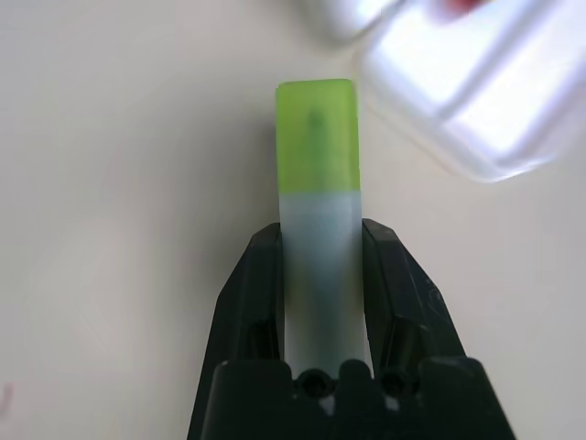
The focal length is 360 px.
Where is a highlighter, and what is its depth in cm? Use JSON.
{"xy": [318, 137], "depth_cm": 10.8}
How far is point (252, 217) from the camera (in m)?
0.160
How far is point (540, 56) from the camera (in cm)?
16.1
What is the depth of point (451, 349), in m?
0.072
